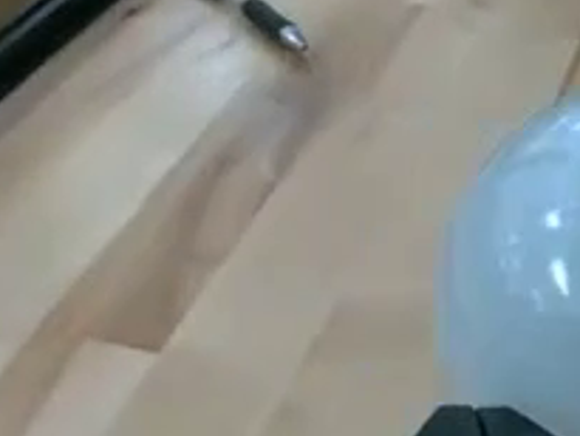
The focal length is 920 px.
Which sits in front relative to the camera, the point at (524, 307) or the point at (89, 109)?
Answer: point at (524, 307)
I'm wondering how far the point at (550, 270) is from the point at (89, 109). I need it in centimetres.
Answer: 33.5
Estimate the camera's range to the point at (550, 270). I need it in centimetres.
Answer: 11.0
